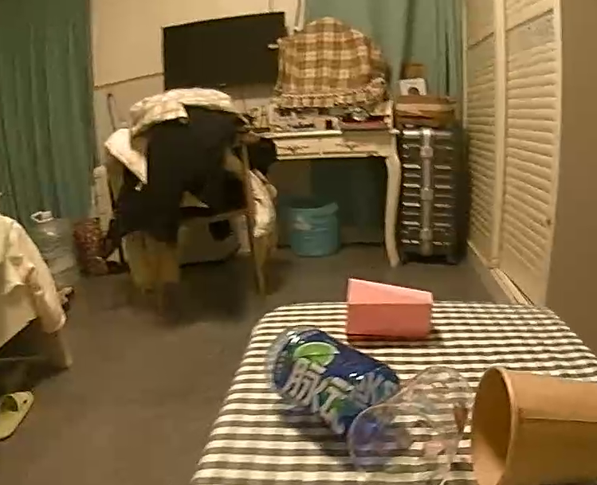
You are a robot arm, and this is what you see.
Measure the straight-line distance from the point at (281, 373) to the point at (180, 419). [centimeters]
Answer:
99.1 centimeters
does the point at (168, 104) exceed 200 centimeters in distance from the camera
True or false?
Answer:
False
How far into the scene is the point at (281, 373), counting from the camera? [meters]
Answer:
0.388 meters
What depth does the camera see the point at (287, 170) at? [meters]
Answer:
2.782 meters
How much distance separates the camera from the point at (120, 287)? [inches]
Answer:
97.0 inches
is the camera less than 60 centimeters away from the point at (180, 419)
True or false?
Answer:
False
